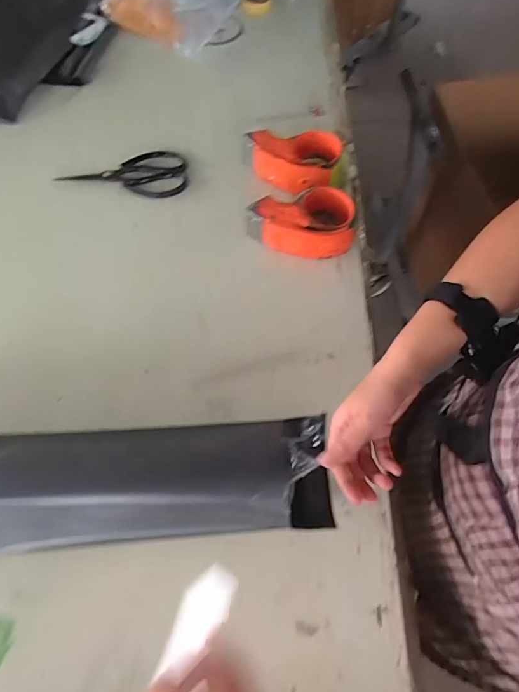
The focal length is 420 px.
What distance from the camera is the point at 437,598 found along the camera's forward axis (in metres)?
0.50

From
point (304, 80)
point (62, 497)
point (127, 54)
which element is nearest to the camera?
point (62, 497)

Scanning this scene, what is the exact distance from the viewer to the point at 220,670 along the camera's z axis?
292mm

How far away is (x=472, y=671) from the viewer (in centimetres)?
45.6

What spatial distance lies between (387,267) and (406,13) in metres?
1.76

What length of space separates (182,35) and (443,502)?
3.497 ft

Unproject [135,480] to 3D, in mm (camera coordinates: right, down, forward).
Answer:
(-118, 127, 420)

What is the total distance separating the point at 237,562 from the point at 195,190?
21.47 inches

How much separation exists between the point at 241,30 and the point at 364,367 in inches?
34.90

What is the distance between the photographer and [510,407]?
31.9 centimetres

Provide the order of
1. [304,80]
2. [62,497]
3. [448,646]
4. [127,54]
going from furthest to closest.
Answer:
[304,80] → [127,54] → [448,646] → [62,497]

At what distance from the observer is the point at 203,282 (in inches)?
24.93

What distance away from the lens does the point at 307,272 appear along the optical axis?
0.62 metres

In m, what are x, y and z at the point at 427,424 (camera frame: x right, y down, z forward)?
(0.237, 0.107, 0.579)

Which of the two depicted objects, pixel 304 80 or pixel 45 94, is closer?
pixel 45 94

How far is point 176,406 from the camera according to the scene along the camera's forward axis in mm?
526

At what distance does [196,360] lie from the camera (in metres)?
0.55

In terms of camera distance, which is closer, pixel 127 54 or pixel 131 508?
pixel 131 508

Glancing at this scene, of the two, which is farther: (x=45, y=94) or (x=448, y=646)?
(x=45, y=94)

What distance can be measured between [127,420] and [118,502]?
115 millimetres

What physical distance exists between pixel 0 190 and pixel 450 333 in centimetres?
76.1

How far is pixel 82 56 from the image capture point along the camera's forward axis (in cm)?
85.5

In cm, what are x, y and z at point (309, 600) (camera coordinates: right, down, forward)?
(5.2, 25.4, 43.4)
